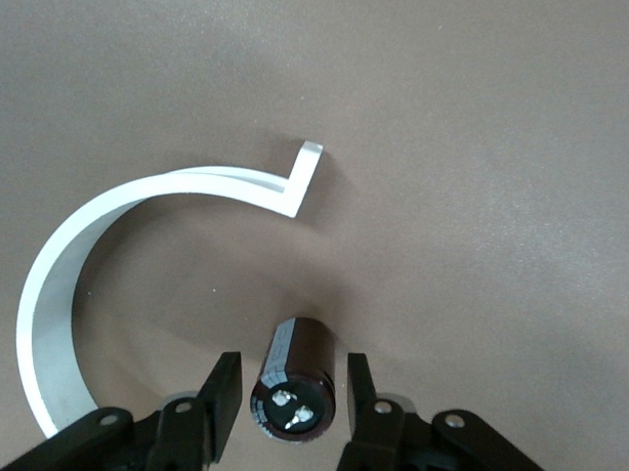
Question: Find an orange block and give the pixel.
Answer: Not in frame.

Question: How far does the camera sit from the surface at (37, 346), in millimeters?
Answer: 164mm.

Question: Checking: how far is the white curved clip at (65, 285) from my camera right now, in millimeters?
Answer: 169mm.

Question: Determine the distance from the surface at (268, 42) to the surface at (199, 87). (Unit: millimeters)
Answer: 33mm.

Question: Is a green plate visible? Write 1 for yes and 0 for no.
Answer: 0

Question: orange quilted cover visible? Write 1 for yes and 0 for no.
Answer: 0

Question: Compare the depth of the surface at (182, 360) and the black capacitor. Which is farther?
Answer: The surface at (182, 360).

